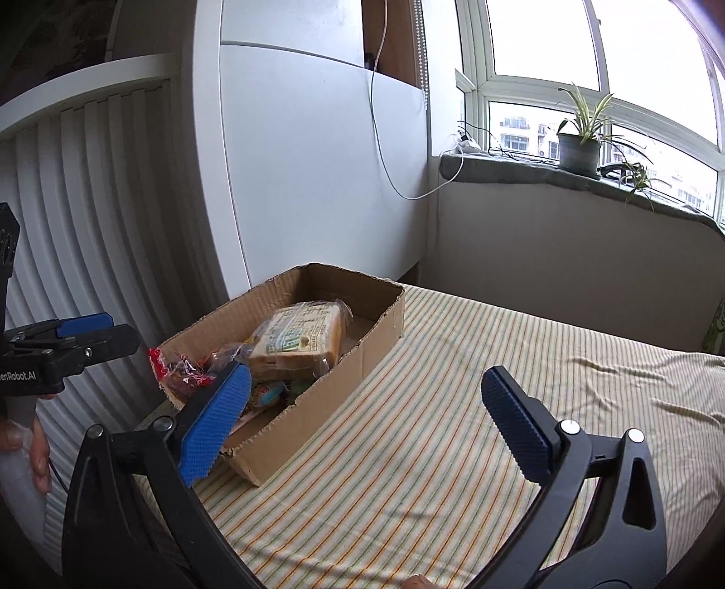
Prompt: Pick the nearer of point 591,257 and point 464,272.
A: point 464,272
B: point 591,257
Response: B

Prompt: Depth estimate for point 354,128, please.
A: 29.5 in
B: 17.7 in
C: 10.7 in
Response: B

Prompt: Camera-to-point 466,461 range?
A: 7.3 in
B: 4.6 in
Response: A

